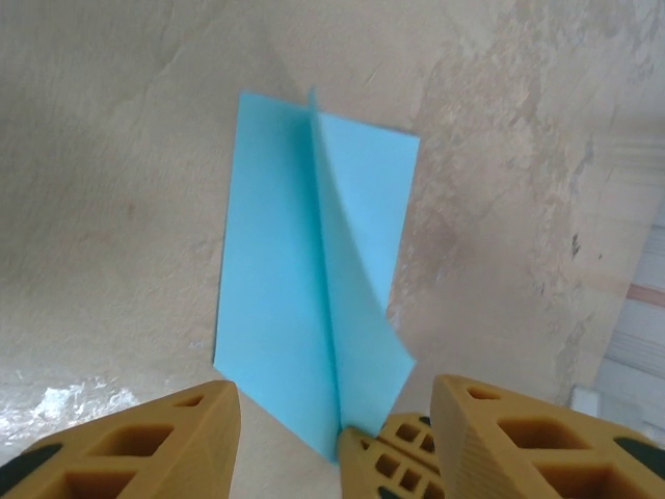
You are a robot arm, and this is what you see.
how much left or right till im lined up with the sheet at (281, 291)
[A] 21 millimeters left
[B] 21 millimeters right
[A]
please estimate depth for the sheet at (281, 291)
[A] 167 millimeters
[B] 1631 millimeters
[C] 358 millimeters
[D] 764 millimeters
[A]
